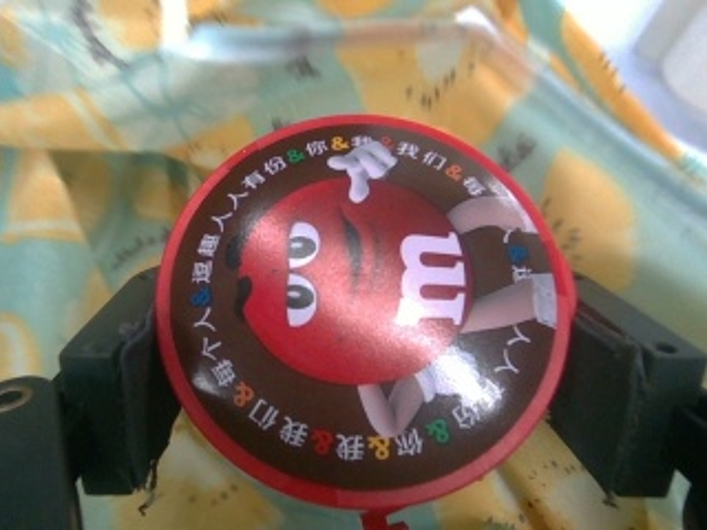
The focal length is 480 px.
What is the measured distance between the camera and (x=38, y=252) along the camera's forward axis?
0.12 meters

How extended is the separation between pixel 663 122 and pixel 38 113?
0.20 metres

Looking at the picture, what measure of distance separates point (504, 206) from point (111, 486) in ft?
0.24

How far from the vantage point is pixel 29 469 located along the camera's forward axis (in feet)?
0.16

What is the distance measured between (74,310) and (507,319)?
0.10 m

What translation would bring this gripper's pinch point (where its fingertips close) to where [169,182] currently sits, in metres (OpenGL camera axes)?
(-0.060, 0.034, -0.042)

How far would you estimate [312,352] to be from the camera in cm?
6.9

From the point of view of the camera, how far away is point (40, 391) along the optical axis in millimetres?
61

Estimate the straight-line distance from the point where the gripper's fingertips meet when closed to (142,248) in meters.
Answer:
0.08

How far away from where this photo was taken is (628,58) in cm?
19.5

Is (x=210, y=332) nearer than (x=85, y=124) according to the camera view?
Yes

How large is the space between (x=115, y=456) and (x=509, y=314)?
0.200ft

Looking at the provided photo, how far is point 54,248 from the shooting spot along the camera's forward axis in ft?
0.39

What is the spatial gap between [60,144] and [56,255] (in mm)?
29

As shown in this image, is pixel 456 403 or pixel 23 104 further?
pixel 23 104

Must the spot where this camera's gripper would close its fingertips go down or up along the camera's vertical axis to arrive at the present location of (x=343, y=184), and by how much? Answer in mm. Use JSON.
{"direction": "up", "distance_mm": 19}

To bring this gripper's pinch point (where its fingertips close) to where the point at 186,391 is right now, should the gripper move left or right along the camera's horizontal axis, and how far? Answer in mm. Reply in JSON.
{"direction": "left", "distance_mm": 23}

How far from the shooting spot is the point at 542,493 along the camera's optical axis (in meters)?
0.13

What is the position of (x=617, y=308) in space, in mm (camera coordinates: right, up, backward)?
(41, -7, -79)

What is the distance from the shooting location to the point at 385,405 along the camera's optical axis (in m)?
0.07

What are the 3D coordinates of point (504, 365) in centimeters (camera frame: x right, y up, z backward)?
(2.1, -1.4, -7.0)

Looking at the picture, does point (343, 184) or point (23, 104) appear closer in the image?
point (343, 184)

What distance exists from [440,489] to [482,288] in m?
0.03

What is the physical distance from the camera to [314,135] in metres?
0.08

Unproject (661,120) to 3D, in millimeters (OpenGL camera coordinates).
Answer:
(112, 53, -184)
